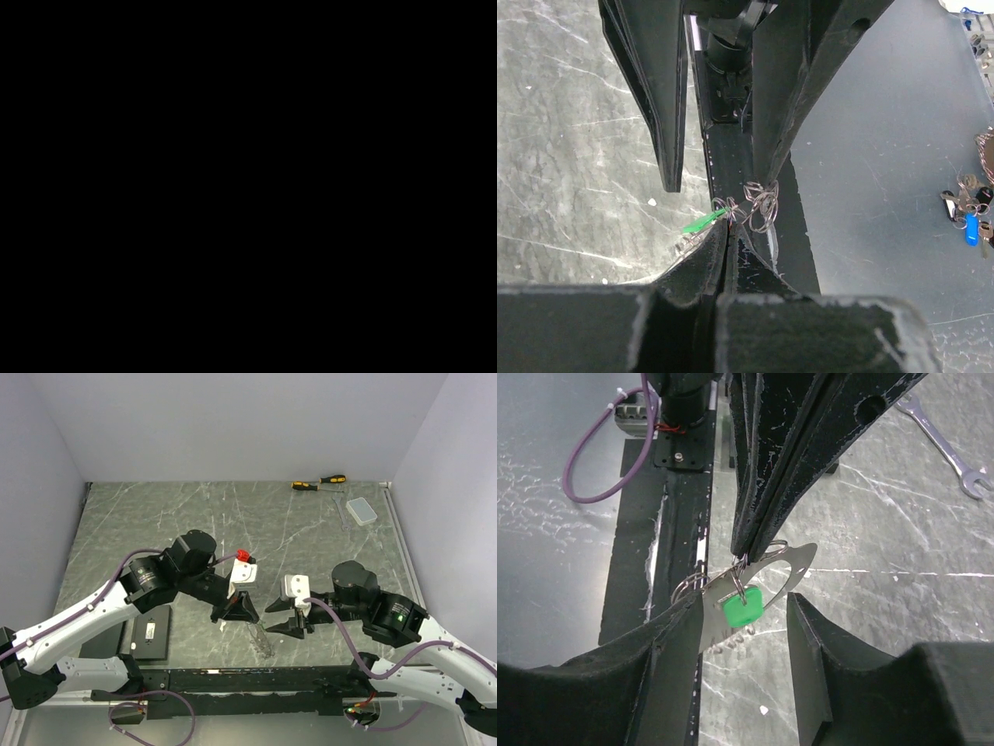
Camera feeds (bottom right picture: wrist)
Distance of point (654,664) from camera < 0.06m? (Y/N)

N

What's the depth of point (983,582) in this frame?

About 0.458m from the camera.

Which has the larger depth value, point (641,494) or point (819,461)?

My answer is point (641,494).

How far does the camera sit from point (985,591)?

I'd estimate 0.453m.

